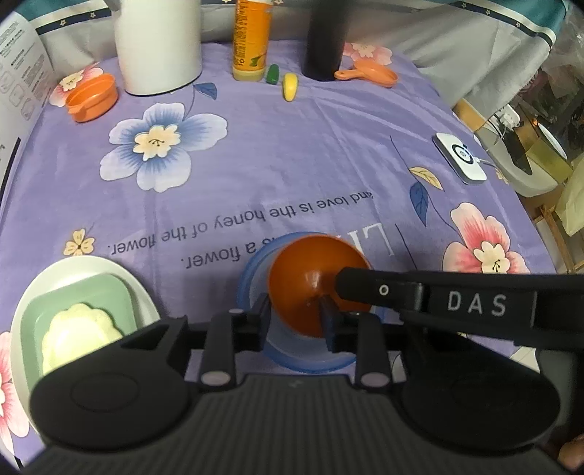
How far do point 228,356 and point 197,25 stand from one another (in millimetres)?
460

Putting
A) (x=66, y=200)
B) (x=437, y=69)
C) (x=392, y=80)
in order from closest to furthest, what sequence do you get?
1. (x=66, y=200)
2. (x=392, y=80)
3. (x=437, y=69)

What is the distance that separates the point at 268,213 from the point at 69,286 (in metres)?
0.212

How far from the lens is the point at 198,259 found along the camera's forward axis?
0.232 m

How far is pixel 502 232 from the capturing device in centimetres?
30.5

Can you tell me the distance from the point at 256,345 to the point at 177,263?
0.157 m

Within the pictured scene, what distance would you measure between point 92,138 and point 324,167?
1.089 feet

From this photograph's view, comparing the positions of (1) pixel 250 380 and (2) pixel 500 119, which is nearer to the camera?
(1) pixel 250 380

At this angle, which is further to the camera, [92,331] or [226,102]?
[226,102]

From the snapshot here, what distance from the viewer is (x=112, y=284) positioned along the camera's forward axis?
0.625ft

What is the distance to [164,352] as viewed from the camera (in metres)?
0.069

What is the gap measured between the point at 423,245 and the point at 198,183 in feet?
0.835

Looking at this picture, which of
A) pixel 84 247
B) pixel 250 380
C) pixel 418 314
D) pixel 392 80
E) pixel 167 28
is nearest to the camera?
pixel 250 380

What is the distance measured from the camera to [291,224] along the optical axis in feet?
0.868

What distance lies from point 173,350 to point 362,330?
0.064 m

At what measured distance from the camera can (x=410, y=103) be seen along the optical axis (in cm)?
42.5

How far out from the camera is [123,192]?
0.257m

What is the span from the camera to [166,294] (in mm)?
211

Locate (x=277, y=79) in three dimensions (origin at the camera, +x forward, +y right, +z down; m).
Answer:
(0.385, -0.025, -0.248)

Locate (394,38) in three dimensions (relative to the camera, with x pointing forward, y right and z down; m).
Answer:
(0.486, 0.240, -0.465)

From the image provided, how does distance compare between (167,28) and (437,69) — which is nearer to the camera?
(167,28)

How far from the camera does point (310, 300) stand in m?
0.162

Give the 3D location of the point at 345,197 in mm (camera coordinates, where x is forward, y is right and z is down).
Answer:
(293, 57, -41)
